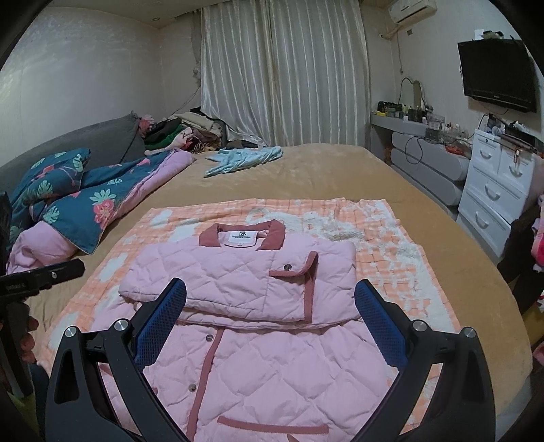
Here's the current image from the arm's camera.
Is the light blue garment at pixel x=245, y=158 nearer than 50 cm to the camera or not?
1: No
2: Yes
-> 1
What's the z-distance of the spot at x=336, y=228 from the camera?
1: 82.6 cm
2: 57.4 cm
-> 2
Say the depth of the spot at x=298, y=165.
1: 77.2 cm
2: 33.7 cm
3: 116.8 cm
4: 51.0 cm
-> 3
